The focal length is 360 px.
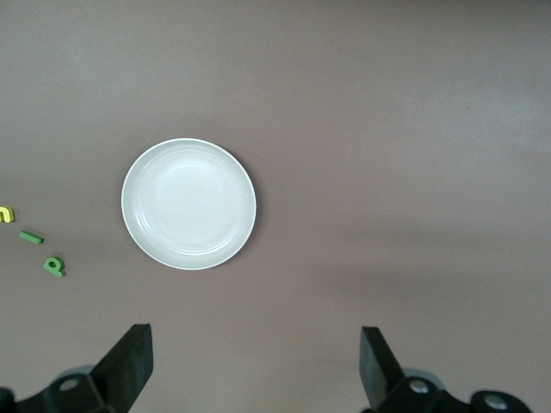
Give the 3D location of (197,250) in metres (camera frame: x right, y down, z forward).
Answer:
(-0.122, 0.069, 0.559)

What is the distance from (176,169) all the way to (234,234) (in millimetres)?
131

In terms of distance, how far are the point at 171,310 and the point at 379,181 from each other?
393mm

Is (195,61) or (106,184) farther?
(106,184)

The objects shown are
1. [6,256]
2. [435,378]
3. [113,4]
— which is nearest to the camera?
[113,4]

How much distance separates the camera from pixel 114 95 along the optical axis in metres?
0.518

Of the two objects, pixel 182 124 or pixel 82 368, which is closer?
pixel 182 124

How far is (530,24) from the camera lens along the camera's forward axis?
0.494 meters

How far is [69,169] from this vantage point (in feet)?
1.774

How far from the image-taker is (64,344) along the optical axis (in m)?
0.599

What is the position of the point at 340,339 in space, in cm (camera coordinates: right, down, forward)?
(11.0, 22.3, 59.3)

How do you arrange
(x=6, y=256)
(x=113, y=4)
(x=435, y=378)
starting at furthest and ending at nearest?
(x=435, y=378) → (x=6, y=256) → (x=113, y=4)

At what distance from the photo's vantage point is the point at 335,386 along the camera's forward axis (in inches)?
24.05

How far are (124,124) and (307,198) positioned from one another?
0.295m

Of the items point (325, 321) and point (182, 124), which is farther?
point (325, 321)

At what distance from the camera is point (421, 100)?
0.516m

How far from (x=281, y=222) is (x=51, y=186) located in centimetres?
35.7

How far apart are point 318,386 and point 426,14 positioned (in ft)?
2.014

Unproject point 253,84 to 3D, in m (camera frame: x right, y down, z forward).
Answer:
(-0.032, -0.177, 0.514)

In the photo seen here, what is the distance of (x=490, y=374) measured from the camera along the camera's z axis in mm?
602

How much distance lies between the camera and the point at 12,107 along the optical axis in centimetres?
52.2

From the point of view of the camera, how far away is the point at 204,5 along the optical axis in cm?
49.2

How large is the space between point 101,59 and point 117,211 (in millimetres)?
223
